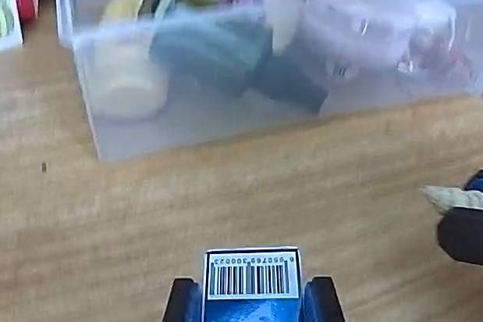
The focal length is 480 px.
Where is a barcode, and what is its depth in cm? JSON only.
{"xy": [252, 277], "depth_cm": 12.8}
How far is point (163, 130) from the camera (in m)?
0.219
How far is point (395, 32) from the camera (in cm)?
22.8
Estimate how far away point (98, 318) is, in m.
0.166
